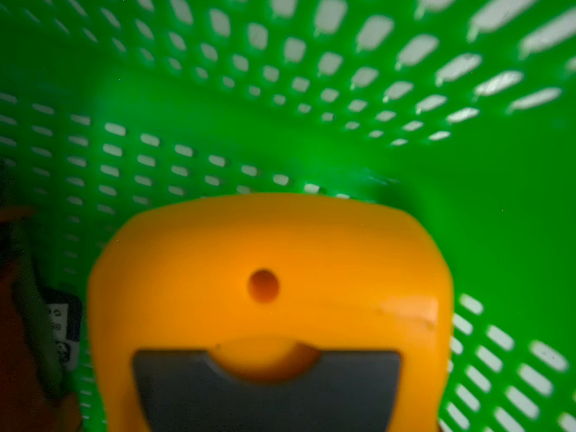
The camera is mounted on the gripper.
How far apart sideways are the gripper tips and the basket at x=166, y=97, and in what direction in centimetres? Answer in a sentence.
It's 3.4 cm left.

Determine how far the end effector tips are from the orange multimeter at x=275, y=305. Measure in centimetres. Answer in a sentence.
It's 6.2 cm.

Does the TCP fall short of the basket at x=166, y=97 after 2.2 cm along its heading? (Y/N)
Y

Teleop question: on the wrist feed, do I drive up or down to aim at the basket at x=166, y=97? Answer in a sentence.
Nudge it up.

